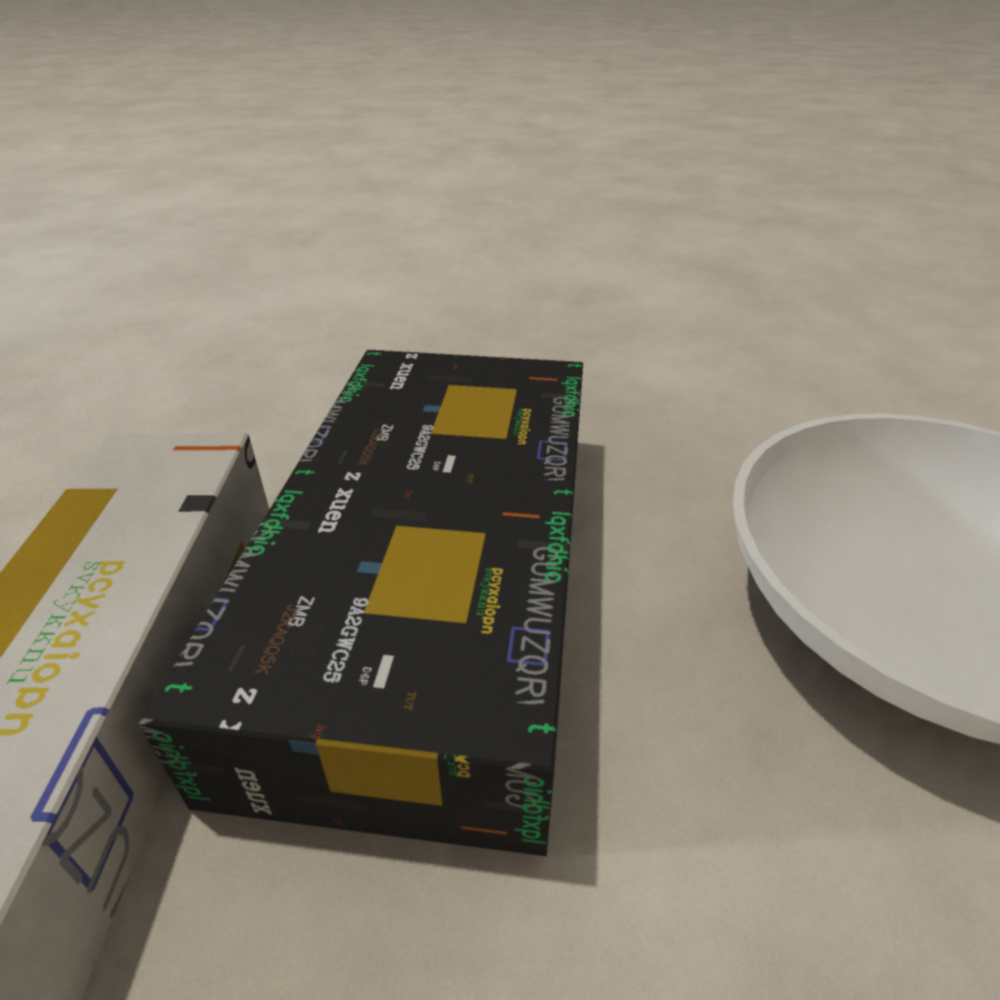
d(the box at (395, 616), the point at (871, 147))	31.1 inches
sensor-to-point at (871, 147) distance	28.1 inches
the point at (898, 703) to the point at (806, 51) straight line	62.9 inches
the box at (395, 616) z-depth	6.5 inches
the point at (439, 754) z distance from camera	5.4 inches
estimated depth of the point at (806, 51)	53.4 inches
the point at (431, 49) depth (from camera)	54.9 inches
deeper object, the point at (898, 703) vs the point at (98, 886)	The point at (898, 703)
